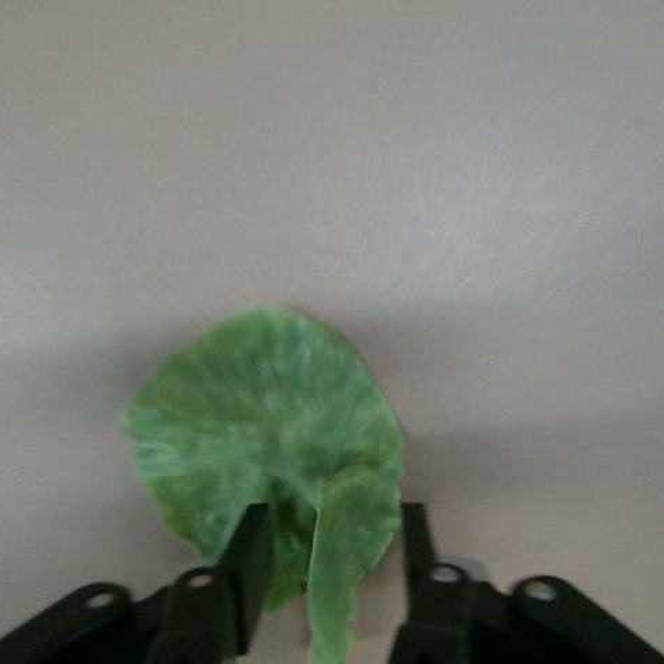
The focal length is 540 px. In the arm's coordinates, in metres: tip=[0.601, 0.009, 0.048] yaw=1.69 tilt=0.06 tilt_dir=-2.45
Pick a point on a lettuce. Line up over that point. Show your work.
Lettuce: pixel (267, 411)
Spot straight below the gripper: (336, 526)
Gap right in the image ≈ -0.023 m
Gap up in the image ≈ 0.034 m
Image right, in the arm's axes = (cos(yaw), sin(yaw)) = (cos(1.69), sin(1.69)) = (-0.119, 0.993)
Image up, in the arm's axes = (-sin(yaw), cos(yaw)) = (-0.993, -0.119)
Move = gap right × image right + gap up × image up = -0.023 × (-0.119, 0.993) + 0.034 × (-0.993, -0.119) = (-0.031, -0.027) m
Target = tip + move = (0.601, 0.009) + (-0.031, -0.027) = (0.570, -0.018) m
Distance to move = √((-0.031)² + (-0.027)²) = 0.041 m
Lined up before the move (within 0.02 m)? 0.041 ≥ 0.02, so no
